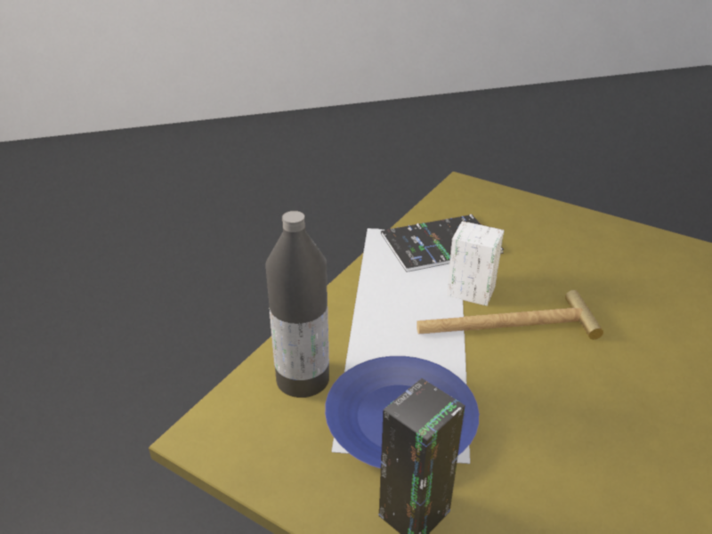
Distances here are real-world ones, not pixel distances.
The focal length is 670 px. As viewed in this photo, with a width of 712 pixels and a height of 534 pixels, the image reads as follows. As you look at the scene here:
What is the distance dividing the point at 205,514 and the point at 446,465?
1167 millimetres

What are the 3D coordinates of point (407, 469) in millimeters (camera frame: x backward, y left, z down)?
(-792, -61, 240)

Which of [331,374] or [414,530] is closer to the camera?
[414,530]

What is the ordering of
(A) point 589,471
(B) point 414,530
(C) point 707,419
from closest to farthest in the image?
1. (B) point 414,530
2. (A) point 589,471
3. (C) point 707,419

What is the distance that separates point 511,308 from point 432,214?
0.356 meters

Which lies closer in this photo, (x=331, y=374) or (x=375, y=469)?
(x=375, y=469)

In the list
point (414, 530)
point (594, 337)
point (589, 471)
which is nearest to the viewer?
point (414, 530)

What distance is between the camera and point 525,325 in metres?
1.201

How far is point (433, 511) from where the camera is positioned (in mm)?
850

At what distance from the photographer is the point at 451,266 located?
1.240 meters

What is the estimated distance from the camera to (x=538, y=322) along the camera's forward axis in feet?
3.935

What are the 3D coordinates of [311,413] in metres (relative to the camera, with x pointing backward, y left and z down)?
(-1.041, 0.069, 0.228)

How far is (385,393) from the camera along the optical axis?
106.8 centimetres

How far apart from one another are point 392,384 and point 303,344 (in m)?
0.178

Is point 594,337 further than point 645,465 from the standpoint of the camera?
Yes

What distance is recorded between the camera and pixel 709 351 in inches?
45.62

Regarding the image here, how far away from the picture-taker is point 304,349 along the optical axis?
100.7cm

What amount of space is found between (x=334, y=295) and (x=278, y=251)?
0.362 metres

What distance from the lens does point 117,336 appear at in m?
2.352

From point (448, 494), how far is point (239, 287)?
1.825m

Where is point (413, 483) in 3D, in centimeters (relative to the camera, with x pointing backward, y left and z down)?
(-79.6, -6.8, 25.8)

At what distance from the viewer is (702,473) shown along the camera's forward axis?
37.48 inches

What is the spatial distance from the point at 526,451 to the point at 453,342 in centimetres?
25.0
